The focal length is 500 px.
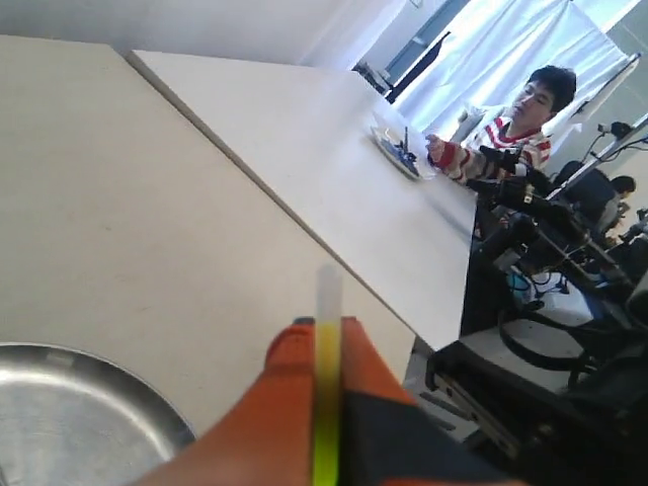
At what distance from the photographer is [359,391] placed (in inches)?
3.27

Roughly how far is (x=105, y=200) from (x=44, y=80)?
213 mm

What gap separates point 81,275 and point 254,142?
0.51 meters

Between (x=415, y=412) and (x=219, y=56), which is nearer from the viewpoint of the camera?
(x=415, y=412)

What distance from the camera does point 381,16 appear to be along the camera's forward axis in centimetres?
177.3

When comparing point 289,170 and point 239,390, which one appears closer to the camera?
point 239,390

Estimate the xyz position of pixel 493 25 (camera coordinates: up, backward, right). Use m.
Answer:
(1.227, -3.168, 1.077)

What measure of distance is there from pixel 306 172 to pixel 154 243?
46.5 centimetres

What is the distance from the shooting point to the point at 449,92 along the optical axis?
3326 millimetres

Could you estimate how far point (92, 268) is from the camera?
1.526 feet

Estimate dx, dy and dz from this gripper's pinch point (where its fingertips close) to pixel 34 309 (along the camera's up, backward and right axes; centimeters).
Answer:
(-3.8, -27.8, -22.9)

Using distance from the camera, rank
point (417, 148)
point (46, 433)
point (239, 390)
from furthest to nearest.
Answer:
1. point (417, 148)
2. point (239, 390)
3. point (46, 433)

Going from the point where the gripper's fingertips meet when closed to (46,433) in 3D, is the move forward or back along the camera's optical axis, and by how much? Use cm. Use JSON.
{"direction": "forward", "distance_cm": 21.6}

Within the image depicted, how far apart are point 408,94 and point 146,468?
10.768 ft

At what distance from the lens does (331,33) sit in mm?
1570

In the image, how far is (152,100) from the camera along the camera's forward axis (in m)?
0.78

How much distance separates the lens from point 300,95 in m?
1.34

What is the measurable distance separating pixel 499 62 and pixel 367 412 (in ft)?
11.45

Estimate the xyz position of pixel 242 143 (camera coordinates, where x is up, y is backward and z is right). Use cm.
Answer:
(13.5, -87.1, -14.0)

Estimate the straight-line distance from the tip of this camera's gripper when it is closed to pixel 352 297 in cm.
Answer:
62.7

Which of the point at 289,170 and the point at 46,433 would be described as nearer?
the point at 46,433

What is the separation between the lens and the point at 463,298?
102.3cm

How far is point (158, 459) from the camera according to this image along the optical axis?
0.37m

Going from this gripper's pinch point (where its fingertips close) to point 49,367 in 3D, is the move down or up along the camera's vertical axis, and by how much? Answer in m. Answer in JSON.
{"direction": "down", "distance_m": 0.076}

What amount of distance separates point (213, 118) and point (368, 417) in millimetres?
833

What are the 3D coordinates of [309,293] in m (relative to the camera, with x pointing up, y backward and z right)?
(-0.098, -0.671, -0.018)

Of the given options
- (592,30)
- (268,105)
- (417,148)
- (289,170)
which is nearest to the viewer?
(289,170)
